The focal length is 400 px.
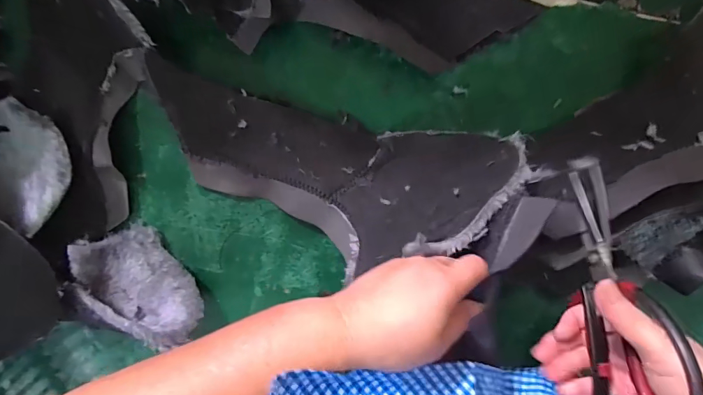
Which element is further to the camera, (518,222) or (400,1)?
(400,1)

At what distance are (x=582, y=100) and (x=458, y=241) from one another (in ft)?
0.876

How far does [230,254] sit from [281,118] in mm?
179

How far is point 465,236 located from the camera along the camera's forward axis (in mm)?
330

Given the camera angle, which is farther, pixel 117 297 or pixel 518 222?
pixel 117 297

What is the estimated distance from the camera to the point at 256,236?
0.486m

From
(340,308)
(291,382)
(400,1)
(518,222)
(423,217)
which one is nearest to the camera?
(291,382)

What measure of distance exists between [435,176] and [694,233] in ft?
0.979

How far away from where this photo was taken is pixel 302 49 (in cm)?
45.8

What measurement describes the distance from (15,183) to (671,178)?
70.6cm

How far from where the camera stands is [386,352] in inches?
9.25

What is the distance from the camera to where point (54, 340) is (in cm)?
49.5

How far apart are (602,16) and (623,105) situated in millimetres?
105

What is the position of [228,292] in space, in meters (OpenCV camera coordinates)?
(-0.151, 0.116, 0.486)

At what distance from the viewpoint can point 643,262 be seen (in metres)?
0.438

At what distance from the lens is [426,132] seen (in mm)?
436

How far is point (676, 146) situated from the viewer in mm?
392

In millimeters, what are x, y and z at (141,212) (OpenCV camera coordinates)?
(-257, 18, 483)

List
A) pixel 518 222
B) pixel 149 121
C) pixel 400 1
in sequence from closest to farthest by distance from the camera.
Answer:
1. pixel 518 222
2. pixel 400 1
3. pixel 149 121

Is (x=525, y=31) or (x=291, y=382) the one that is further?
(x=525, y=31)

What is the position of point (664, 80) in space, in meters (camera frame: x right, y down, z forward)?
(0.343, -0.128, 0.433)

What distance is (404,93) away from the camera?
0.464m

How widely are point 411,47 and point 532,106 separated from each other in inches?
6.28
